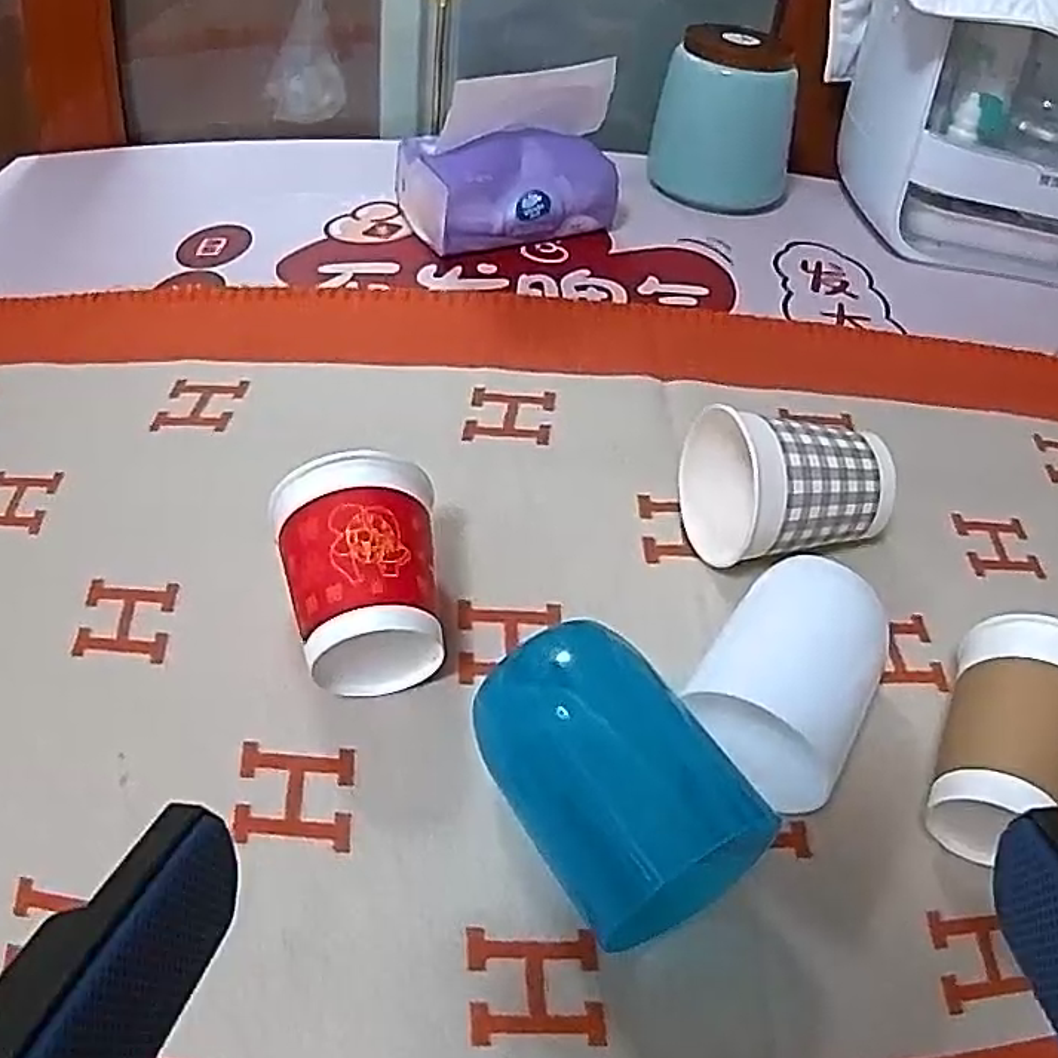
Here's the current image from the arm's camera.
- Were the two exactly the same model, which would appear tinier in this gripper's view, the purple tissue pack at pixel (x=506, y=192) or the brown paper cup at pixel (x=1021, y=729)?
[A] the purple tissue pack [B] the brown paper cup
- [A] the purple tissue pack
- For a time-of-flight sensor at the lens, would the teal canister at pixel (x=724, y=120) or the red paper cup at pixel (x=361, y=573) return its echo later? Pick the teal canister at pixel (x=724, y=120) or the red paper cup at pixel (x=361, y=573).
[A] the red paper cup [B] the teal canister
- [B] the teal canister
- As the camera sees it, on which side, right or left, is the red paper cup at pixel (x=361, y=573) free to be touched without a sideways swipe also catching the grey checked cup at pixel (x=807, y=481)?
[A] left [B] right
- [A] left
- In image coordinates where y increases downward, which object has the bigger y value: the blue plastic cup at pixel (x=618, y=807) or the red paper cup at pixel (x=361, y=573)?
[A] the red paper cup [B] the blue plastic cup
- [B] the blue plastic cup
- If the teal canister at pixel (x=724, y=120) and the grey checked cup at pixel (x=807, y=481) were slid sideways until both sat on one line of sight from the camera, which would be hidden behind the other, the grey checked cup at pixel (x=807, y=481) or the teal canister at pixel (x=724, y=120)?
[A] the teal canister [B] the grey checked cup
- [A] the teal canister
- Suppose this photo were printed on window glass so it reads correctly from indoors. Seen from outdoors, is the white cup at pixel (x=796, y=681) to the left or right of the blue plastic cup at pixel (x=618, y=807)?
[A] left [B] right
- [A] left
